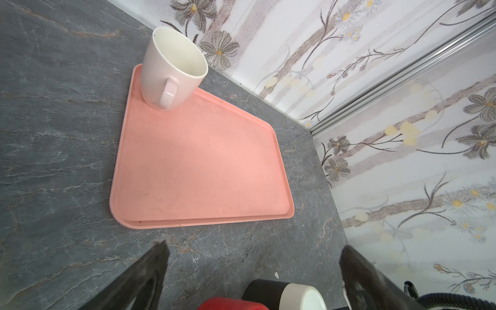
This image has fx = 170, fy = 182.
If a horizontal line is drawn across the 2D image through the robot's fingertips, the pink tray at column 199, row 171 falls above it.
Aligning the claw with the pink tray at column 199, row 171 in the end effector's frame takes 9.4 centimeters left and 7.7 centimeters down.
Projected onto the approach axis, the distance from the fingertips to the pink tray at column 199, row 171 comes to 20.0 centimeters.
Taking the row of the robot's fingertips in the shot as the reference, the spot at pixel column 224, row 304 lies below it.
